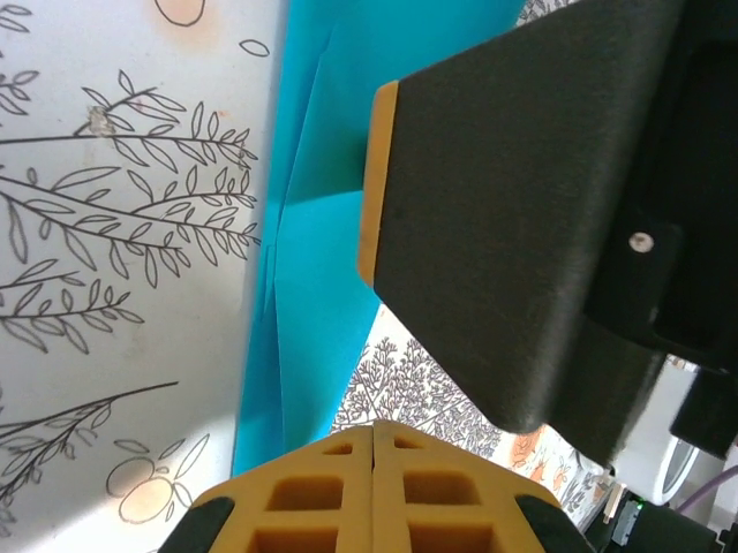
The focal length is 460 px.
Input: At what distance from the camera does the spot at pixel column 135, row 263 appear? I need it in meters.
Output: The camera is 0.080 m from the spot at pixel column 135, row 263.
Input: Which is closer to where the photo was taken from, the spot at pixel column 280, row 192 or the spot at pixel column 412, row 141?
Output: The spot at pixel column 412, row 141 is in front.
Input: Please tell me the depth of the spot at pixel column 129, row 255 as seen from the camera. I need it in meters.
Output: Looks like 0.079 m.
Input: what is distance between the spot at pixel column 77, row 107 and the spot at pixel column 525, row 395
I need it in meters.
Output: Roughly 0.079 m.
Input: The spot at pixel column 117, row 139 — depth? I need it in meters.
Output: Roughly 0.073 m.
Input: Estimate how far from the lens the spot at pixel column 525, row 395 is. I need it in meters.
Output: I'd say 0.064 m.
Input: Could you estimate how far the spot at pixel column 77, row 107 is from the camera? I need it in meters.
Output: The depth is 0.069 m.
